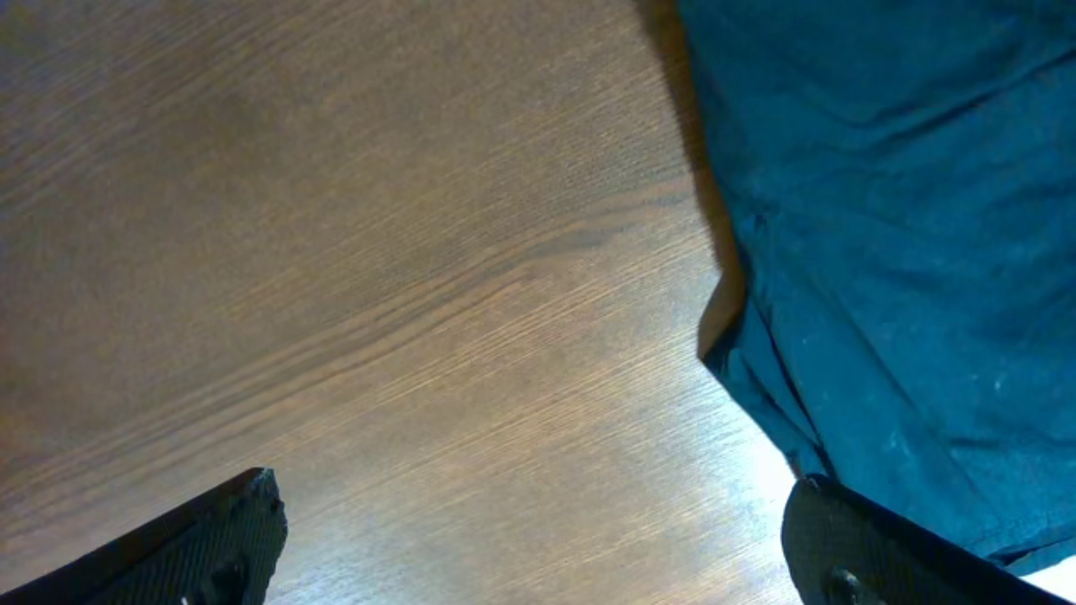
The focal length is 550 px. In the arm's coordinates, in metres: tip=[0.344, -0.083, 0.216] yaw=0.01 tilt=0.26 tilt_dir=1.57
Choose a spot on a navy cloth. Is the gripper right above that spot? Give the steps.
Navy cloth: at (886, 103)
Where the gripper would land: (534, 294)
Error right in the image ≈ 0.172 m
Error up in the image ≈ 0.102 m
Image right, in the arm's axes = (cos(yaw), sin(yaw)) = (cos(0.01), sin(0.01)) = (1.000, 0.010)
Image up, in the arm's axes = (-sin(yaw), cos(yaw)) = (-0.010, 1.000)
Move = error right × image right + error up × image up = 0.172 × (1.000, 0.010) + 0.102 × (-0.010, 1.000) = (0.171, 0.104) m
New position = tip + move = (0.344, -0.083) + (0.171, 0.104) = (0.515, 0.021) m
Distance to move = √(0.171² + 0.104²) = 0.200 m
Lined up (within 0.02 m)? 0.200 ≥ 0.02, so no
